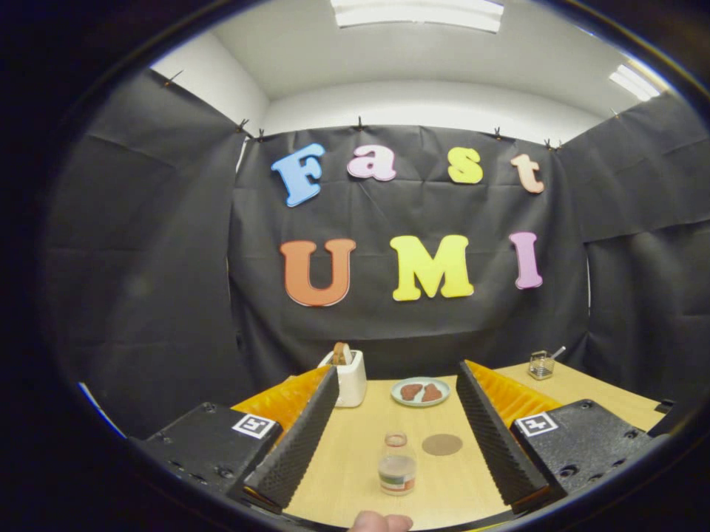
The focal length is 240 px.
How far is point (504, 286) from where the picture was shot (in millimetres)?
902

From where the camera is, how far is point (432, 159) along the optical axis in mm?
1062

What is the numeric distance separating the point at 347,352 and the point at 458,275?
574 millimetres

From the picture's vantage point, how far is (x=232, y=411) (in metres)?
0.074

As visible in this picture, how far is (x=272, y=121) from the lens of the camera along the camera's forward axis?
131.9cm

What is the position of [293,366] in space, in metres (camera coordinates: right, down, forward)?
(-0.282, 0.492, 0.948)

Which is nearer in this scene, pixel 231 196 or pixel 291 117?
pixel 231 196

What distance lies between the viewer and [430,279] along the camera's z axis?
0.946 meters

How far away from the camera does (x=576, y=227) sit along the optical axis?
0.896 metres

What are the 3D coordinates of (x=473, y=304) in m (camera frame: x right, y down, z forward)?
(0.485, 0.180, 0.903)

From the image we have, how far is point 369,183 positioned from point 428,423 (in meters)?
1.090

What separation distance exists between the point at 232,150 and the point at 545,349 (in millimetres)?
1946

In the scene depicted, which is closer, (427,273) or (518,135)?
(427,273)

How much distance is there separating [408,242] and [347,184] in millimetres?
426

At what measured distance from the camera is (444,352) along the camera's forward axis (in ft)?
2.872

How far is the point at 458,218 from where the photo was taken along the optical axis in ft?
3.285

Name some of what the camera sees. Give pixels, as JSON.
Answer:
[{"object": "wooden table", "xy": [352, 458]}]
